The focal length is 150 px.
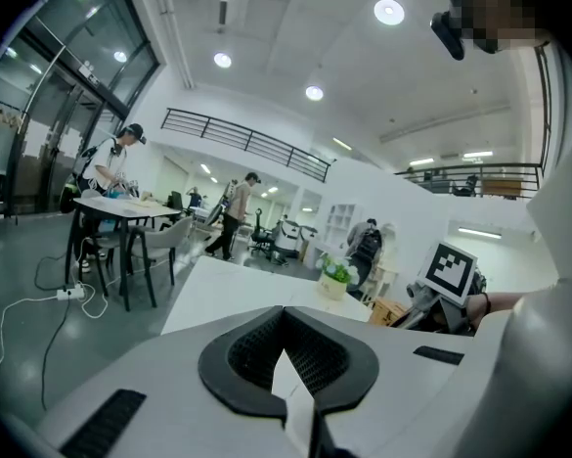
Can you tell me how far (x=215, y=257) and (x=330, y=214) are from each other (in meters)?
3.167

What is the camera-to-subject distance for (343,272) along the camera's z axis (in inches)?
21.50

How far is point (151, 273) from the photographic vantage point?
1.278 metres

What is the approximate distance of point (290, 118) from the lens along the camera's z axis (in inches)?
189.75

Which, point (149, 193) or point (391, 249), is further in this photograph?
point (149, 193)

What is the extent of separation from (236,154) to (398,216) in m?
4.588

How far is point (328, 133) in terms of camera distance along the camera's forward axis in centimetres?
528.1

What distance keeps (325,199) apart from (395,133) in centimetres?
439.8

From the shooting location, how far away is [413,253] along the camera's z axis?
6.629 ft

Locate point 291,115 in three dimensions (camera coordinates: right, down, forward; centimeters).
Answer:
(24.9, -424.9, 481.2)

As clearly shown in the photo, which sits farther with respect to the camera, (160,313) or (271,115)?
(271,115)

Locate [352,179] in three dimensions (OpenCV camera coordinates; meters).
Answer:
(1.873, -1.396, 3.895)

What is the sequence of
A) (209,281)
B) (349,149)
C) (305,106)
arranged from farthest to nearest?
(349,149) > (305,106) > (209,281)

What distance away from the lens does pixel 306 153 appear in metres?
4.948

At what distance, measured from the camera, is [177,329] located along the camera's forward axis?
0.173 meters

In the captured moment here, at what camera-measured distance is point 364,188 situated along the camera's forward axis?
11.204 feet

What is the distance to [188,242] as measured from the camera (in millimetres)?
2761

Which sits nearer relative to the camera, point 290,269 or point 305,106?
point 290,269

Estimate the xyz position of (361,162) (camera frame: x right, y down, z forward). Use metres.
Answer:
(2.067, -1.817, 3.660)

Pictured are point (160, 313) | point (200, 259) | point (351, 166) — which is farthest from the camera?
point (351, 166)

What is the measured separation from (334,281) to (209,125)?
18.245 feet

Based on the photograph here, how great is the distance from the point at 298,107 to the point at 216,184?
17.117ft

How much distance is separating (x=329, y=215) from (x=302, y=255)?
54.60 inches
